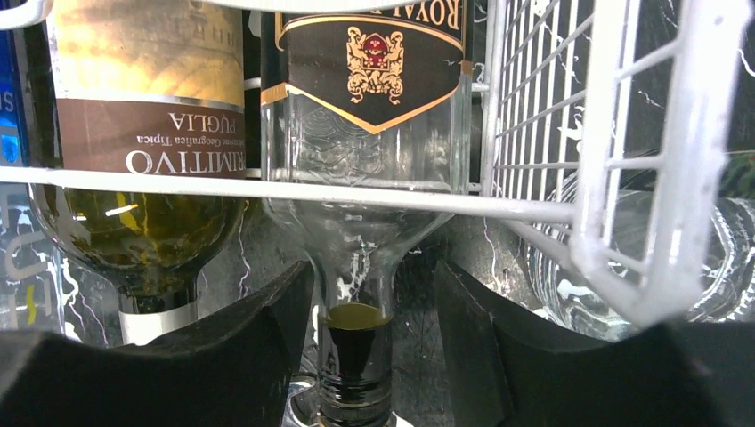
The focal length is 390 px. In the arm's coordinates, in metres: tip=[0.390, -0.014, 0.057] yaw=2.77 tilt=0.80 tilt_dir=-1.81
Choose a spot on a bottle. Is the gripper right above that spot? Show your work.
Bottle: at (132, 70)
Spot straight below the gripper: (373, 266)
Gap right in the picture ≈ -0.069 m
Gap up in the picture ≈ 0.067 m
Picture right, in the arm's axes = (cos(yaw), sin(yaw)) = (cos(2.77), sin(2.77)) = (-0.932, 0.363)
Picture up, in the arm's axes = (-sin(yaw), cos(yaw)) = (-0.363, -0.932)
Move = gap right * picture right + gap up * picture up = -0.069 * (-0.932, 0.363) + 0.067 * (-0.363, -0.932) = (0.040, -0.087) m
Goal = tip + move = (0.390, -0.014) + (0.040, -0.087) = (0.430, -0.101) m
Length of the move = sqrt(0.040^2 + (-0.087)^2) = 0.096 m
Lined up (within 0.02 m)? 0.096 >= 0.02, so no
